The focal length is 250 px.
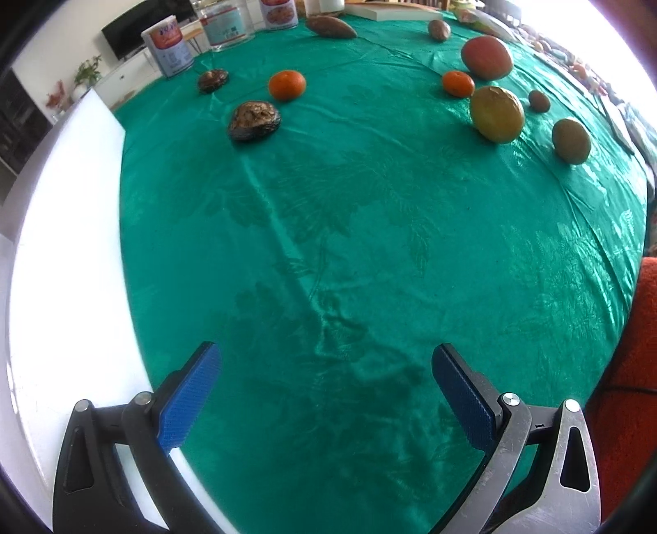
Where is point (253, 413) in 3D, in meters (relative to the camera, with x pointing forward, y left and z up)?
(0.113, 0.037, -0.073)

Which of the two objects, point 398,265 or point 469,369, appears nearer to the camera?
point 469,369

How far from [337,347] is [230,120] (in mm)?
184

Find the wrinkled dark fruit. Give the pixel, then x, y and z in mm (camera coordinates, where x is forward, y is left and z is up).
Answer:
[253, 121], at (161, 54, 112)

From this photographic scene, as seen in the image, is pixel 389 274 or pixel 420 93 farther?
pixel 420 93

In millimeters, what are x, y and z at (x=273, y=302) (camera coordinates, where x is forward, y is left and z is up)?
(132, 28, -16)

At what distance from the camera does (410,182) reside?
0.494 feet

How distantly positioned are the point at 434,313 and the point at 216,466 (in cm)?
14.9

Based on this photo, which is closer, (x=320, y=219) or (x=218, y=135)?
(x=320, y=219)

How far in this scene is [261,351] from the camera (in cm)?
12.4

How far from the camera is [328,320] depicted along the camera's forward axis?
0.414 feet

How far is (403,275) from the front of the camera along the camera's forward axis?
13.0 cm

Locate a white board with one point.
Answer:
(69, 263)

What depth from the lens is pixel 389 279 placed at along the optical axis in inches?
5.13

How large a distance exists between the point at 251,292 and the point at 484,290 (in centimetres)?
13.1

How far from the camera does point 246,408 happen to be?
114mm

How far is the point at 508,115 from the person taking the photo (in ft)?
0.423

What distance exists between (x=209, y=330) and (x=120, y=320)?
0.236ft

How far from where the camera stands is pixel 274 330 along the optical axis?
12.7cm

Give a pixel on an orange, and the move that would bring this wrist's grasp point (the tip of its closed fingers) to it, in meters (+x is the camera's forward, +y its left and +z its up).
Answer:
(287,85), offset (0.049, 0.034, 0.201)
